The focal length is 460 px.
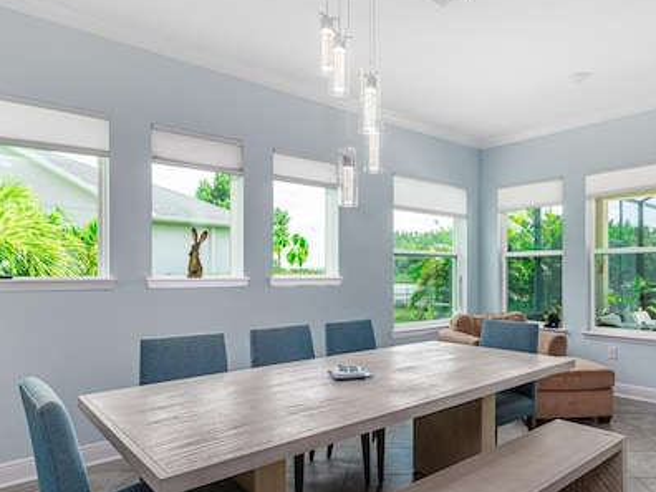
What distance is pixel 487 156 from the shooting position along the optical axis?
5.58 m

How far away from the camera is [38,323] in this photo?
3056 mm

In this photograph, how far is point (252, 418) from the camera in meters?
1.64

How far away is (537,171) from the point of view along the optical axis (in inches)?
196

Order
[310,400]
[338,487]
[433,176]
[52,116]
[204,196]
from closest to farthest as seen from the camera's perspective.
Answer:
[310,400] < [338,487] < [52,116] < [204,196] < [433,176]

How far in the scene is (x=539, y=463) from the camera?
6.07 ft

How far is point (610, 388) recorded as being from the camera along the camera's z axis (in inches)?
134

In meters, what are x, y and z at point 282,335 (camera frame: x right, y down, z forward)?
(-0.27, 0.57, 2.92)

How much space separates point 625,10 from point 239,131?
2.84 meters

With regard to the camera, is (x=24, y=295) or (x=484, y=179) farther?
(x=484, y=179)

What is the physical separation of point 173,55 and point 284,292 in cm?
194

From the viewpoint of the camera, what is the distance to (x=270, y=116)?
402 centimetres

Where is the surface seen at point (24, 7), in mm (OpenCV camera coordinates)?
(-1768, -1405, 3134)

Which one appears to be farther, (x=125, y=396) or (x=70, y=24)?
(x=70, y=24)

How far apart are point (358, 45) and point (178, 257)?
2.05 m

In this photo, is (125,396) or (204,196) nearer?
(125,396)

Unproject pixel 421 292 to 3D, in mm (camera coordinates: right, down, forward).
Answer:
(1076, 530, 5051)

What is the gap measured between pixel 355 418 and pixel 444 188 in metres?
4.11

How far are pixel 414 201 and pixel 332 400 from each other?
347cm

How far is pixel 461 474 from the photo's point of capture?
179cm

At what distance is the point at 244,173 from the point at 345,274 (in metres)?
1.28

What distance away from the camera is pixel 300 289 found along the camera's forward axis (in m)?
4.06

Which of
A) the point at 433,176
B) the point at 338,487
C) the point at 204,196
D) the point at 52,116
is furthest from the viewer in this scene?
the point at 433,176
